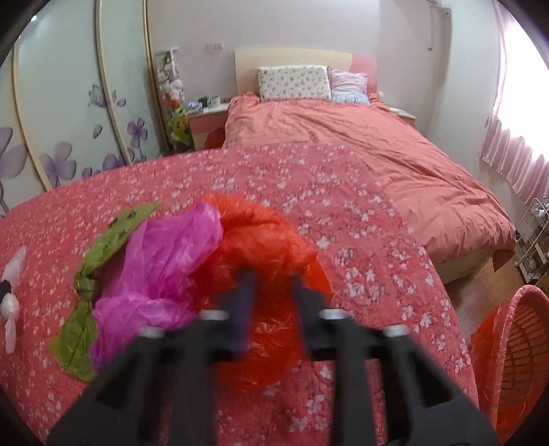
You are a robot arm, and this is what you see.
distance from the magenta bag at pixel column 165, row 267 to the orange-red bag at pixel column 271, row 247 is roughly 5.7 cm
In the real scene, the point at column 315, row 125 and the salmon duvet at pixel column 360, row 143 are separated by 33.9 cm, point to point.
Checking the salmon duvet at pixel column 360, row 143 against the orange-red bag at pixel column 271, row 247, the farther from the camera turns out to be the salmon duvet.
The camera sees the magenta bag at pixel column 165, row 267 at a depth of 9.6 cm.
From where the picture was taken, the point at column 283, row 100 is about 168.0 cm away.
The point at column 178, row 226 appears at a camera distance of 11.4 cm.
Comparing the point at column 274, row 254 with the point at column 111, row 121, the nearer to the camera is the point at column 274, row 254.
